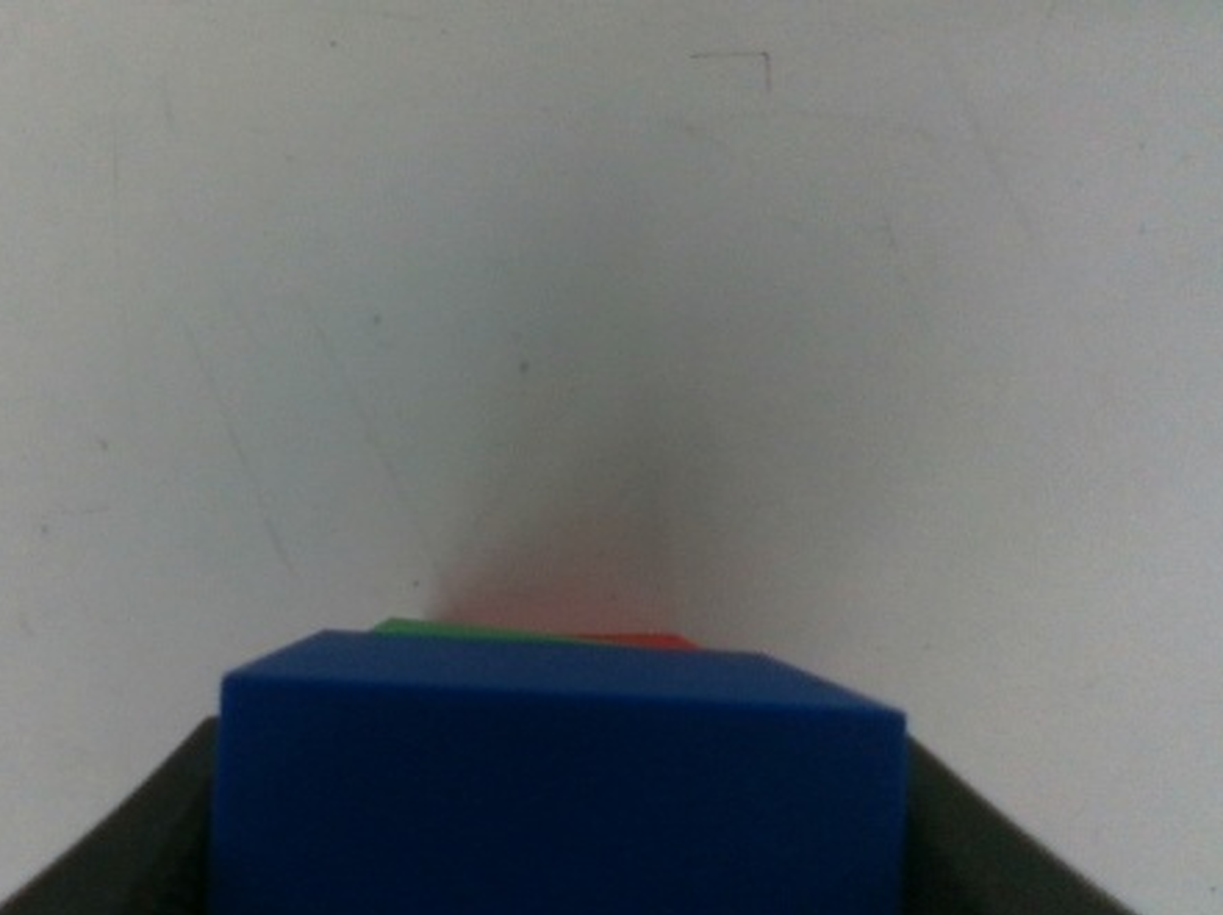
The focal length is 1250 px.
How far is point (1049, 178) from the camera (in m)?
0.252
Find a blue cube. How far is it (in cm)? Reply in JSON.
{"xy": [528, 819], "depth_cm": 11.1}
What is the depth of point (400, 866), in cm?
11.0
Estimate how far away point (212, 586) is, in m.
0.246
